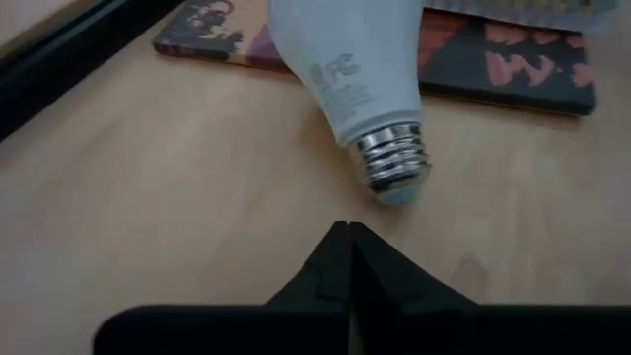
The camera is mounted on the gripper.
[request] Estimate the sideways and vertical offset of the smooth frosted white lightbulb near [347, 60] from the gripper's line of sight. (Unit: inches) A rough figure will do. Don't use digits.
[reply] Zero inches left / two inches up
